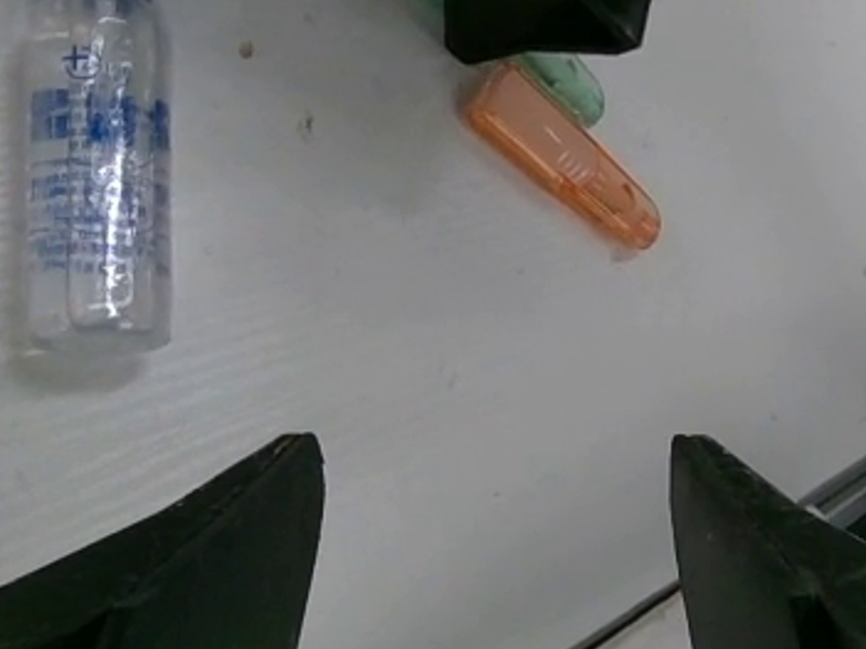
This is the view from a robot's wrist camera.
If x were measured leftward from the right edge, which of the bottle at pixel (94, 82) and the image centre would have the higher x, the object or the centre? the object
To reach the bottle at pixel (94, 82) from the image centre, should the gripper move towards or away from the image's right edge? away from
